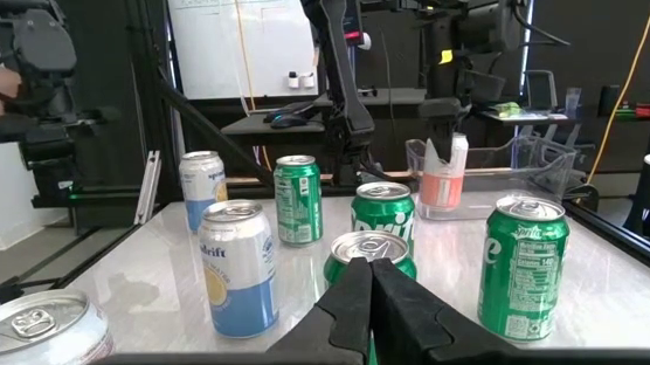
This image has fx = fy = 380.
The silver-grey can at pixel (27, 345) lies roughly 18.2 cm from the fingertips.
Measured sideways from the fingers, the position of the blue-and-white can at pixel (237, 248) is 9.7 cm left.
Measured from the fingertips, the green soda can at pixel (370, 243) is 14.7 cm away.
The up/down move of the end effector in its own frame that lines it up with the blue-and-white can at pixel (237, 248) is 9.1 cm down.
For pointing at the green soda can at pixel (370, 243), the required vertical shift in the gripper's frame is down.
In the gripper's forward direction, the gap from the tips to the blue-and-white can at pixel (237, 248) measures 19.8 cm.
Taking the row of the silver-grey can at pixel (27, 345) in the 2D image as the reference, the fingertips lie above it.
